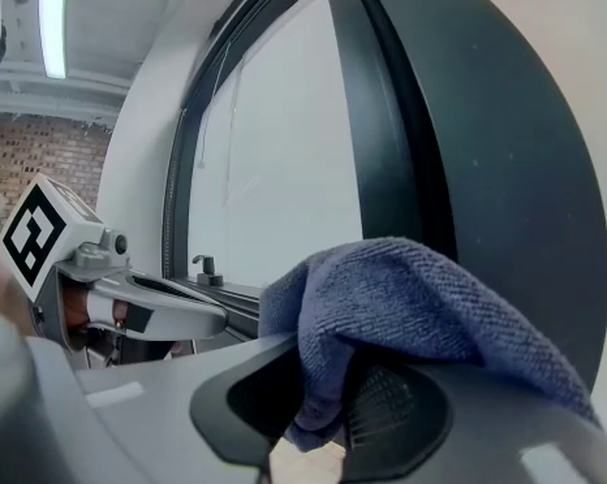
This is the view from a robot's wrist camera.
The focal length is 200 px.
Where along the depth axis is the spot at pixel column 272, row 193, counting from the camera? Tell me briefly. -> Maybe 32 cm.
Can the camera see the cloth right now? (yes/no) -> Yes
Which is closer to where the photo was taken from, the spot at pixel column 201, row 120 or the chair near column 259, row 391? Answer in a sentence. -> I don't see the chair anywhere in the frame.
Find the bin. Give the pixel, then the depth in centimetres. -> I can't spot any bin.
